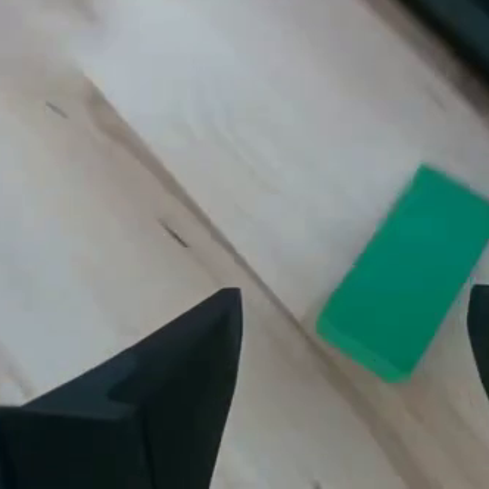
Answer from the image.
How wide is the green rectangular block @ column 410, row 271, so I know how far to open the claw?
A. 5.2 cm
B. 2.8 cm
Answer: B. 2.8 cm
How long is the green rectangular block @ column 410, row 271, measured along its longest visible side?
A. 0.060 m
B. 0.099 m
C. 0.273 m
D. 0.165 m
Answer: A. 0.060 m
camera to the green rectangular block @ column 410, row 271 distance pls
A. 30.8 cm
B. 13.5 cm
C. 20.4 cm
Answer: B. 13.5 cm
